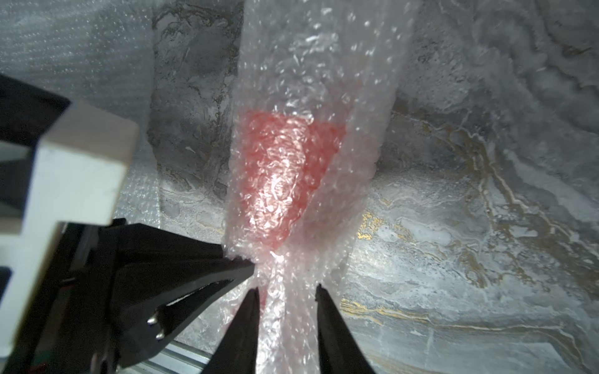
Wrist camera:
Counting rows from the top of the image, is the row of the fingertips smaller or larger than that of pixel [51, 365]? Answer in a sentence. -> The row number is smaller for the fingertips.
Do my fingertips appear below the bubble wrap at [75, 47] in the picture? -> Yes.
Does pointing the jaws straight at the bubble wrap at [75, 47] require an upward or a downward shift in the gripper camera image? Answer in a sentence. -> In this camera frame, the fingers aim at the bubble wrap at [75, 47] once they move up.
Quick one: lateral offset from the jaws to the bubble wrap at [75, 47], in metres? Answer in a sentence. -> The left-right offset of the bubble wrap at [75, 47] with respect to the end effector is 0.282 m left.
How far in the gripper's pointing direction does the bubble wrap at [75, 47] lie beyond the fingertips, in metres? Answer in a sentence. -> Moving straight along its axis, the tool tip reaches the level of the bubble wrap at [75, 47] after 0.249 m.
